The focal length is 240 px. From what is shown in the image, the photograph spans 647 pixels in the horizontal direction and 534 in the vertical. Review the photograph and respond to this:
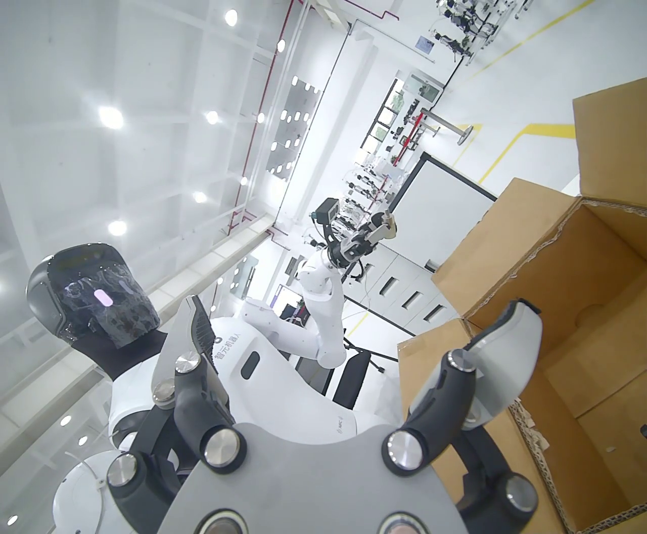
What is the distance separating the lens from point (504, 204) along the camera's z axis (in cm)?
42.7

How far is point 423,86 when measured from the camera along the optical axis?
14.948 ft

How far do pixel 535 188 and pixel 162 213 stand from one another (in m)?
4.915

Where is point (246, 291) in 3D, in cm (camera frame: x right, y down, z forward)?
(-180.5, 54.7, 623.9)

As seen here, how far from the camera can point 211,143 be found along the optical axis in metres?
4.349

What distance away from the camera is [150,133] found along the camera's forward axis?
11.098ft

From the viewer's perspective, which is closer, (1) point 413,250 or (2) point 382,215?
(2) point 382,215

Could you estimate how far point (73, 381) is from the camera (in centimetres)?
292.6

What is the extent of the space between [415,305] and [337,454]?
113.7cm

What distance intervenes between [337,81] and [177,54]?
300.9cm

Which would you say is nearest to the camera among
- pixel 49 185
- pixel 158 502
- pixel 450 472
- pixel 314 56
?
pixel 158 502

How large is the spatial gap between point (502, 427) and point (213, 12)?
515.2 cm

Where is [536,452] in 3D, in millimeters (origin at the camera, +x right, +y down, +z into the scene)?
(193, 160, 209)

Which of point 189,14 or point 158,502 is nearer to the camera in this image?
point 158,502

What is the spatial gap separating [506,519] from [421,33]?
20.792 feet

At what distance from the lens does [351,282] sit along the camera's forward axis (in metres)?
1.130

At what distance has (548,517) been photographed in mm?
168

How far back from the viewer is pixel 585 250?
1.050 feet

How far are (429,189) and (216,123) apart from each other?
4.626 metres

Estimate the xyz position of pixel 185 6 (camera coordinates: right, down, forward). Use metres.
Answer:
(-1.729, -3.442, 2.905)

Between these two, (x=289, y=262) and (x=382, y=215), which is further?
(x=289, y=262)

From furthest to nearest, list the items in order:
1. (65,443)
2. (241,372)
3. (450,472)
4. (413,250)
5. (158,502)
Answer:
(65,443) > (413,250) > (241,372) > (450,472) > (158,502)

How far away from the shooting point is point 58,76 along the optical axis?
225.2 centimetres
